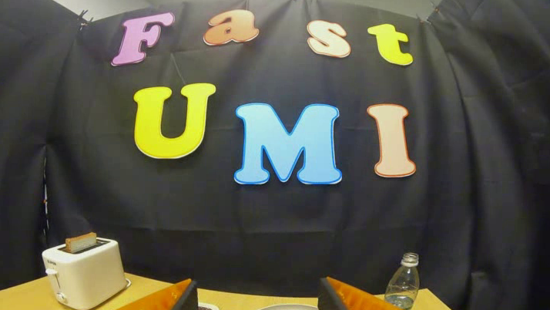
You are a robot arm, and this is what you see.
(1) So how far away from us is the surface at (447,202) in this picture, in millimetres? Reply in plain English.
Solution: The estimated depth of the surface at (447,202) from the camera is 724 millimetres.
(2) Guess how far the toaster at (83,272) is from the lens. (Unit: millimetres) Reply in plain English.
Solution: In camera coordinates, the toaster at (83,272) has a depth of 392 millimetres.
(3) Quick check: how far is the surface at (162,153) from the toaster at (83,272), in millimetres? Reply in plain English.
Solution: The straight-line distance between the surface at (162,153) and the toaster at (83,272) is 507 millimetres.
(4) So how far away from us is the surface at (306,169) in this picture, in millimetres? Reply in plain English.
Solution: The range from the camera to the surface at (306,169) is 771 millimetres.
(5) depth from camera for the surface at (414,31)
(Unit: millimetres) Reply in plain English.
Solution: The surface at (414,31) sits 879 millimetres from the camera.
